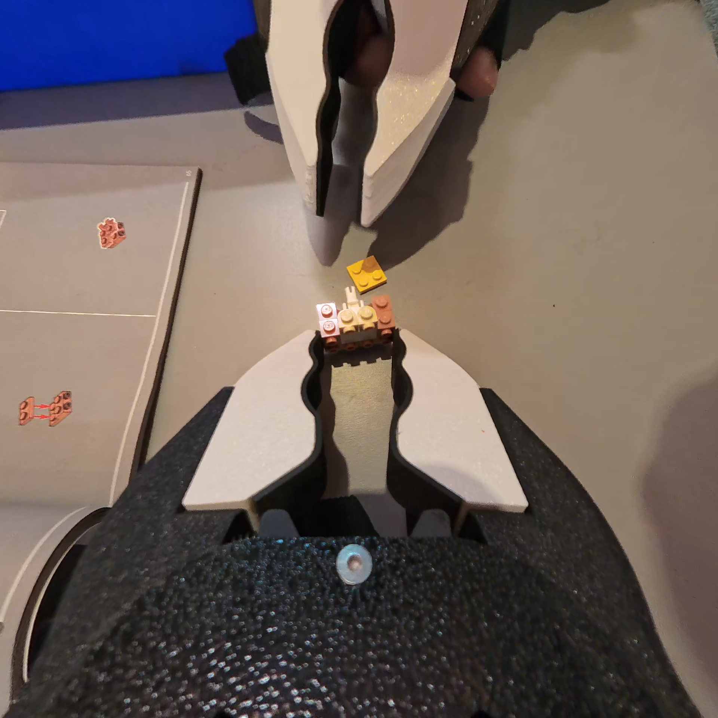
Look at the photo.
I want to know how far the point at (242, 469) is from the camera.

It's roughly 68 mm from the lens.

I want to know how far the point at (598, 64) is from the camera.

It's roughly 198 mm from the lens.

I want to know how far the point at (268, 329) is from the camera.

It's roughly 154 mm from the lens.

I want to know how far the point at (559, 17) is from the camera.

It's roughly 210 mm from the lens.

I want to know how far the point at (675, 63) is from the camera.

It's roughly 198 mm from the lens.

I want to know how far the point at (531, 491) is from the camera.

It's roughly 64 mm from the lens.

